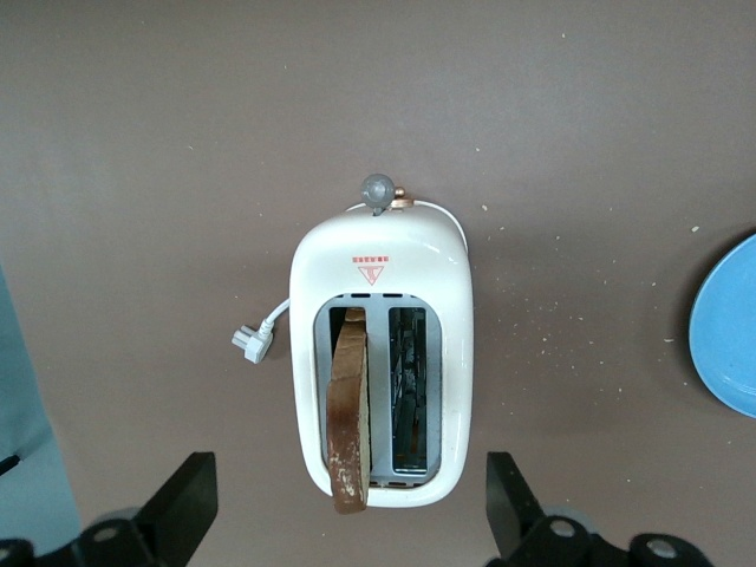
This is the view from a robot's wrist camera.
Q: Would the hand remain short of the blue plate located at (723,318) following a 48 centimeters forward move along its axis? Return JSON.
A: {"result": false}
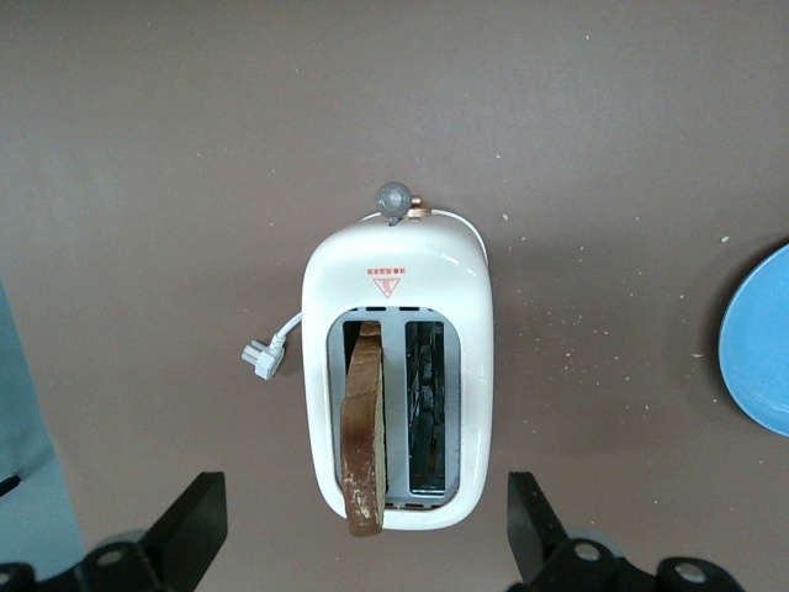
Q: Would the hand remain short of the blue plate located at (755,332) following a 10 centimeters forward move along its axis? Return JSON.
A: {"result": true}
